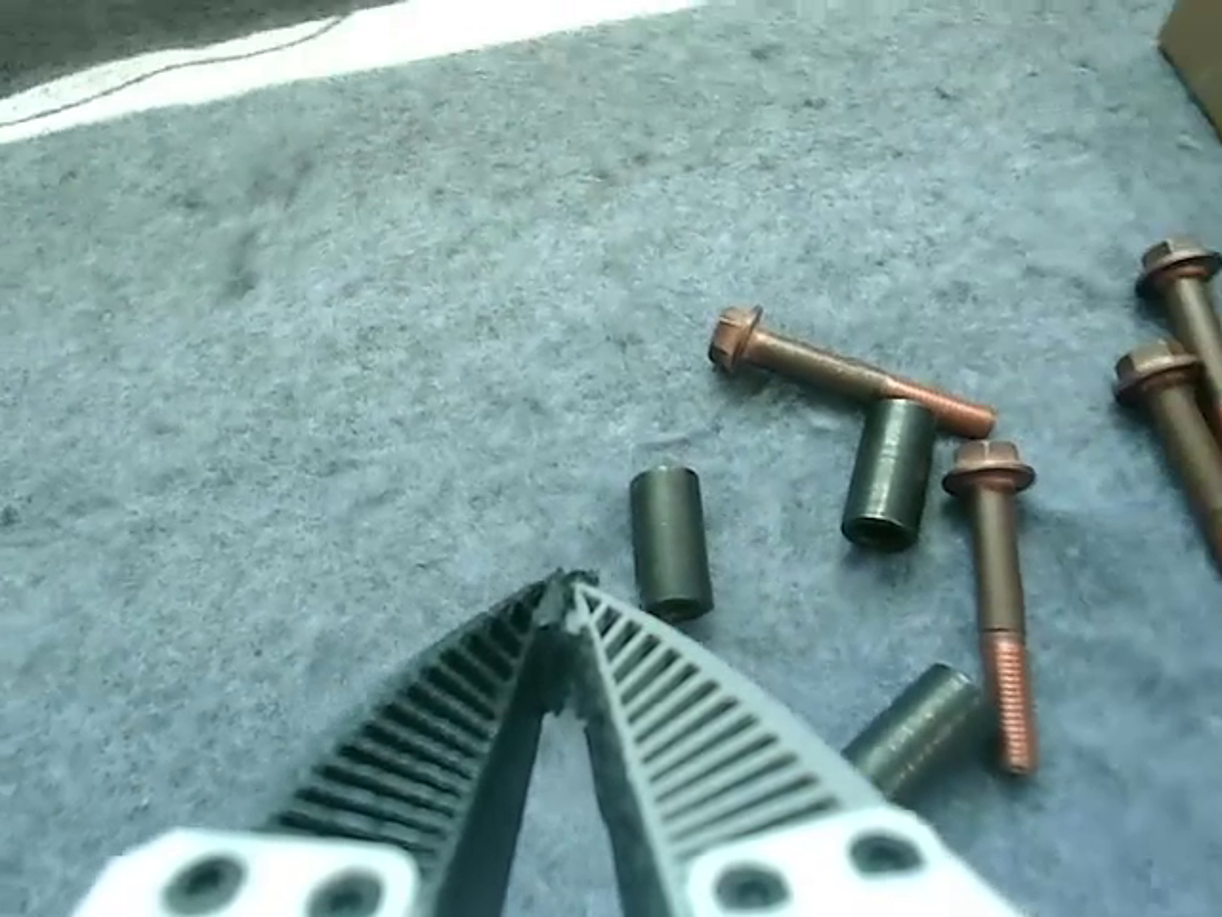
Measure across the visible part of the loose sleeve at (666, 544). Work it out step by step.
Real span ~ 1.7 cm
Edges: (633, 548), (706, 540)
Span in pixels = sqrt((706 - 633)**2 + (548 - 540)**2) = 73 px
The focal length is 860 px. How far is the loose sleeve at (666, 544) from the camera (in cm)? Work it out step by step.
Distance from the camera = focal length * real span / span in pixels = 860 * 1.7 / 73 = 20.0 cm
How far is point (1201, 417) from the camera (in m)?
0.21
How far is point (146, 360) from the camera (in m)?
0.26
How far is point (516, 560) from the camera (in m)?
0.22
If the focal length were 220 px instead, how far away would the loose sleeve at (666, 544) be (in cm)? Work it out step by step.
Distance from the camera = focal length * real span / span in pixels = 220 * 1.7 / 73 = 5.1 cm
